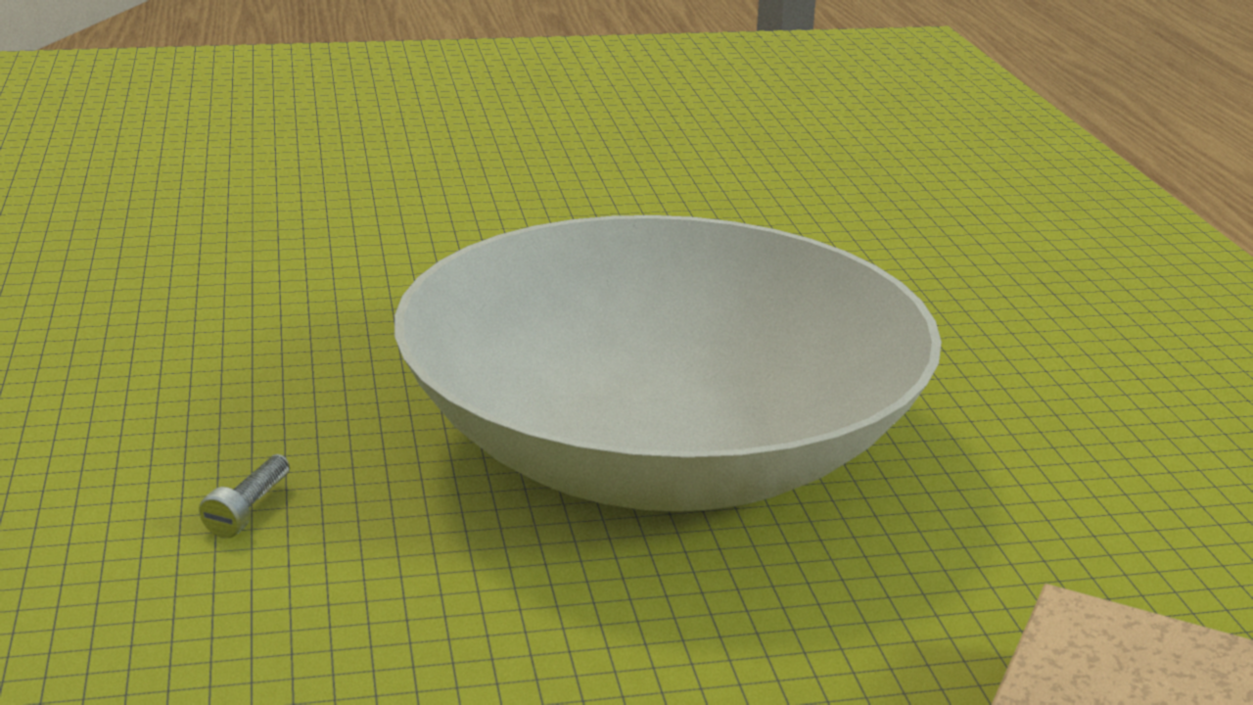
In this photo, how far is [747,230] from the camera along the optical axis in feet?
2.065

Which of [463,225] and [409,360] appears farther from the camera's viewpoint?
[463,225]

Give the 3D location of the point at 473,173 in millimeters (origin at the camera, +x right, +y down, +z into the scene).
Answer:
(-75, -87, 806)

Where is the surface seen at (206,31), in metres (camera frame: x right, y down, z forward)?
(-1.016, -0.775, 3.989)

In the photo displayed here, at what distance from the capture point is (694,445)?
56.9 cm

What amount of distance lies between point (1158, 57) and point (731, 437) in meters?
3.771

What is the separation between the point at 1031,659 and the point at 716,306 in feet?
0.761

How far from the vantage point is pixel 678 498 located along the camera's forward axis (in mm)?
497

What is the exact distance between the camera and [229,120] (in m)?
0.863

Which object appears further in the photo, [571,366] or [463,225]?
[463,225]

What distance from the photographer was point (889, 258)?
2.393 ft

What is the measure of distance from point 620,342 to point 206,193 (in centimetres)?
25.5

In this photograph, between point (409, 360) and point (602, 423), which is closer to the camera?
point (409, 360)

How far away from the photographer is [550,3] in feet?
14.154

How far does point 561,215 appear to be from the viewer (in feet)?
2.497

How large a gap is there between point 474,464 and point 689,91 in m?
0.423

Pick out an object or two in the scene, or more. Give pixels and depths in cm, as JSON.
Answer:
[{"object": "bolt", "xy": [236, 503], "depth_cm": 51.1}]

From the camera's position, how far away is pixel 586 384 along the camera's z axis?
0.605 meters
